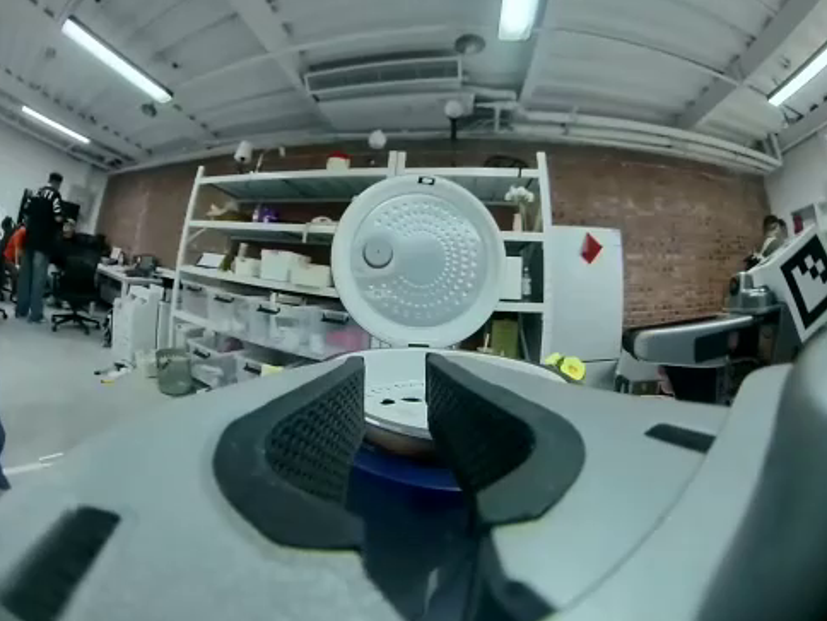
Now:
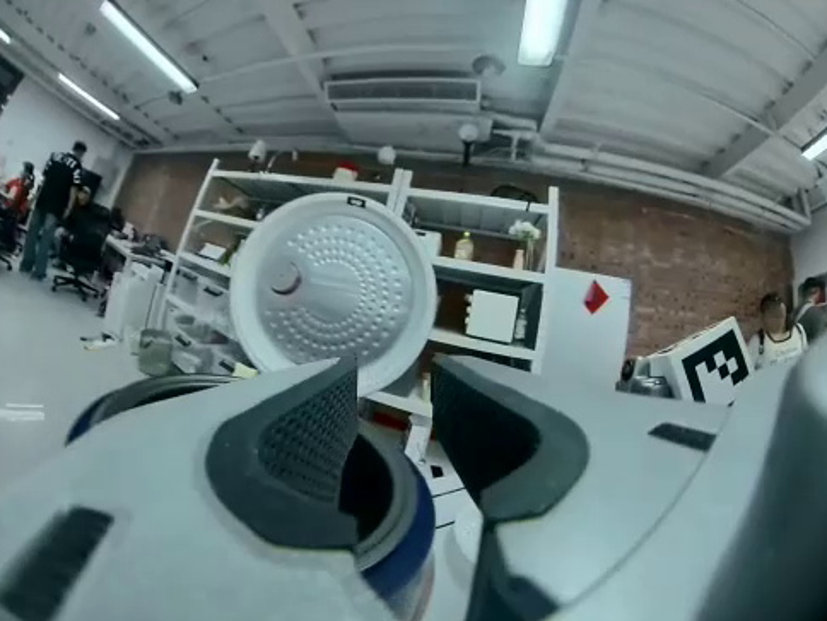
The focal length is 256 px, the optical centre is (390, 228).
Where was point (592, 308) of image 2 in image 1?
[588, 259]
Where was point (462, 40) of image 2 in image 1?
[441, 20]
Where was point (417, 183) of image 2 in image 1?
[411, 163]
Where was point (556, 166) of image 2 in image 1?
[537, 132]
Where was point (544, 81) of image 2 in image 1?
[521, 53]
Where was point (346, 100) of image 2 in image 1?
[327, 89]
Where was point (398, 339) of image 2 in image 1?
[483, 287]
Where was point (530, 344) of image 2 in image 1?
[538, 298]
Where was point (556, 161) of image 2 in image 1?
[537, 127]
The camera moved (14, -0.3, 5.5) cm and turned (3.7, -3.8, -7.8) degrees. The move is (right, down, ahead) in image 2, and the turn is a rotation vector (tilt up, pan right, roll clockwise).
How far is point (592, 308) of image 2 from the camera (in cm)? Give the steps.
Same point in image 1: (588, 259)
Lens distortion: too large to triangulate
Depth ≈ 117.5 cm
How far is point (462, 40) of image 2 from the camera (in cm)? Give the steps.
Same point in image 1: (441, 20)
Lens distortion: too large to triangulate
Depth ≈ 146.8 cm
